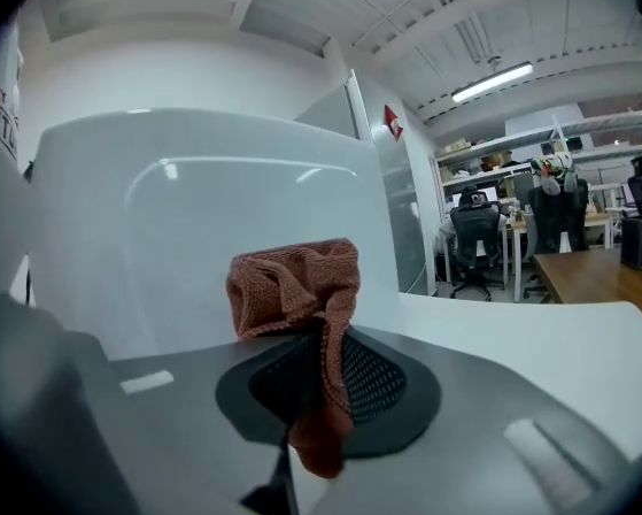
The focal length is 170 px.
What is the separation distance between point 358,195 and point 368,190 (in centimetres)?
1.7

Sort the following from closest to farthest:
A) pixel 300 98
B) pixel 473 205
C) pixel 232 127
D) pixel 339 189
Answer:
pixel 232 127 → pixel 339 189 → pixel 300 98 → pixel 473 205

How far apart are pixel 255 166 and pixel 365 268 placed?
0.13 meters

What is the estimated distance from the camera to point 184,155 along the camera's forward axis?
0.08 metres

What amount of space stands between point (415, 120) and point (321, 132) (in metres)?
3.26

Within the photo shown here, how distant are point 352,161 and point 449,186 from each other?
3.11 m

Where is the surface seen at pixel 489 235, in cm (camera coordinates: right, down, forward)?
(158.6, -17.7, 119.9)

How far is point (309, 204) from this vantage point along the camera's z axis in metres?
0.13

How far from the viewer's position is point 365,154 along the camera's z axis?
6.42 inches

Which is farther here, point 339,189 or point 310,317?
point 339,189

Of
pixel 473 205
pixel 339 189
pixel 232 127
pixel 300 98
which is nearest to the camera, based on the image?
pixel 232 127

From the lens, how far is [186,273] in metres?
0.08

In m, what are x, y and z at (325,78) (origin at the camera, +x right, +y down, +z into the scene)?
(0.003, -1.660, 1.145)

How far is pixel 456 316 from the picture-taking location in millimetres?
226

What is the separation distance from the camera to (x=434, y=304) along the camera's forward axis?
11.35 inches

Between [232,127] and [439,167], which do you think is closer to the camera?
[232,127]

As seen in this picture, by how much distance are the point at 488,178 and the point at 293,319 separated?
3297 mm

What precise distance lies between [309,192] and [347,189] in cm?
4.1

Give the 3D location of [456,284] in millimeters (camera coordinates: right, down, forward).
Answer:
(1766, 394, 1898)

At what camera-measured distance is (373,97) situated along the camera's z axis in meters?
0.50

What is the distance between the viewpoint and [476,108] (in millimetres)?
1618

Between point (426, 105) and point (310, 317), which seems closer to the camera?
point (310, 317)

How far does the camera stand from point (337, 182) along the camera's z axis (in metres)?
0.14
